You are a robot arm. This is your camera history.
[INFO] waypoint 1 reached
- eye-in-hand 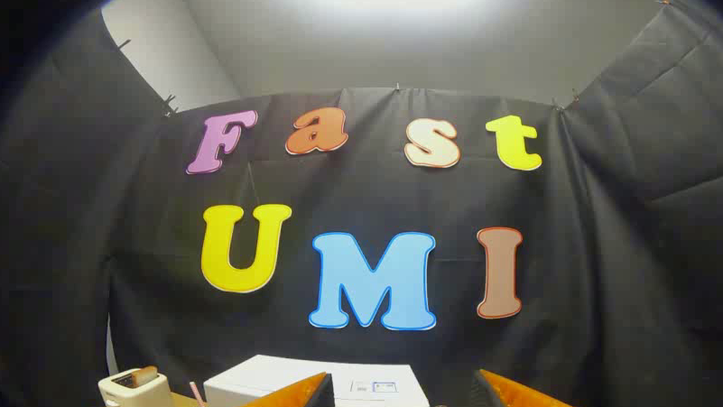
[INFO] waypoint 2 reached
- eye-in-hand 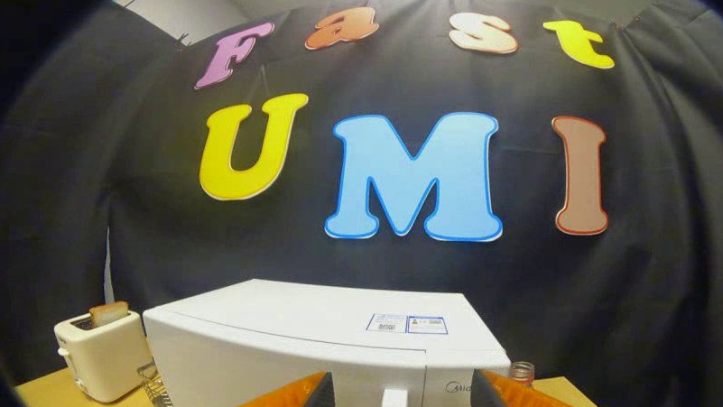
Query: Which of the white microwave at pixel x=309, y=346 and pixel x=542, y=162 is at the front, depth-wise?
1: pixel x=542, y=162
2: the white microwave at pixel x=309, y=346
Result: 2
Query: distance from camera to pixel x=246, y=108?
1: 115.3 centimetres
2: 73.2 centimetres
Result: 2
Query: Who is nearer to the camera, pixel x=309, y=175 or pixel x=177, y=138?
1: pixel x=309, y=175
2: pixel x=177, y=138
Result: 1
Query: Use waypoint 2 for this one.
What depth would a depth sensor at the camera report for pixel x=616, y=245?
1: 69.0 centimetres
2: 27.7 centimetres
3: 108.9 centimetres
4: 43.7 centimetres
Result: 4
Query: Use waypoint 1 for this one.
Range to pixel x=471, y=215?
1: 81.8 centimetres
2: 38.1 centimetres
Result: 1
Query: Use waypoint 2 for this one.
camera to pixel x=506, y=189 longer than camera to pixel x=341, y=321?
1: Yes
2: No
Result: 1
